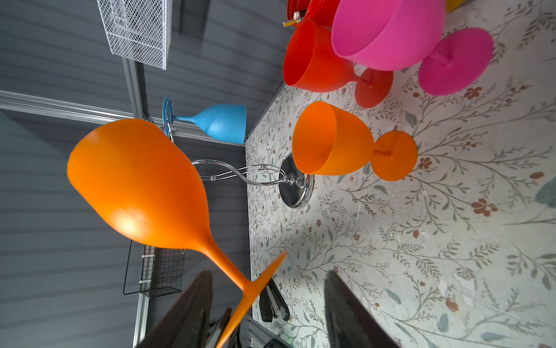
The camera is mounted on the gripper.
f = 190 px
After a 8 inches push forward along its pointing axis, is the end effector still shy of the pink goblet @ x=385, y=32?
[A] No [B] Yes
[A]
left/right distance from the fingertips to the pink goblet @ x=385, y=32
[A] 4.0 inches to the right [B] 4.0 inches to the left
[A]
